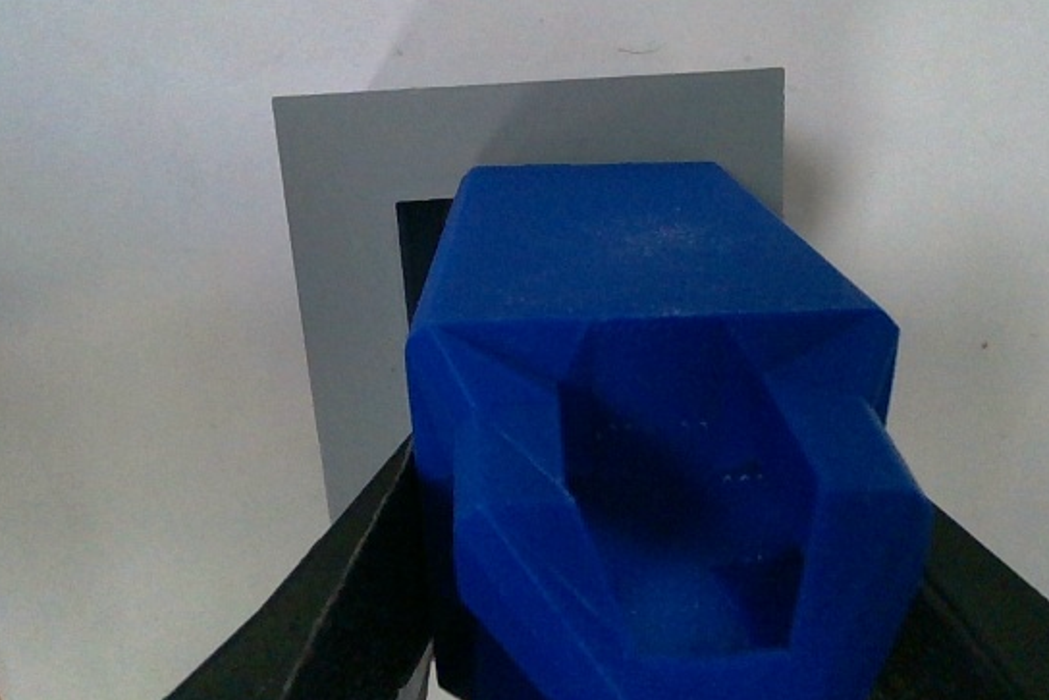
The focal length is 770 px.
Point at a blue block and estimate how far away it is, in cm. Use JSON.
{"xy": [681, 515], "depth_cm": 7.1}
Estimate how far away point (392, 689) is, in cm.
7.5
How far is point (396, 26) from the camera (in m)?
0.21
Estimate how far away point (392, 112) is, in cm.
13.3
